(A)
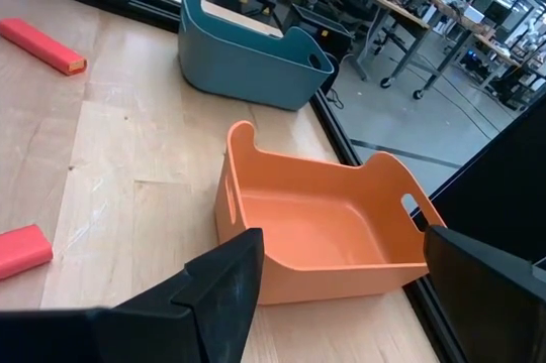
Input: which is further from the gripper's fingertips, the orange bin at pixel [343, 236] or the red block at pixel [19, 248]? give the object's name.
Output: The orange bin.
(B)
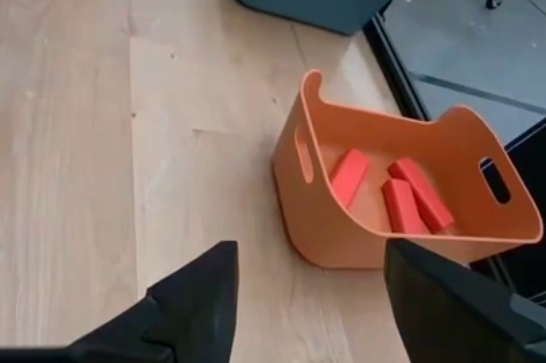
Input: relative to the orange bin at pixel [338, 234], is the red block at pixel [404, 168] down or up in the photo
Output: Up.
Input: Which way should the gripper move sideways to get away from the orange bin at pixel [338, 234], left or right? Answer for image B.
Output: Left.
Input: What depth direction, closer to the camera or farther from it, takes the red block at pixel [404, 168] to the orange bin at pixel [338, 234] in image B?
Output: Closer.
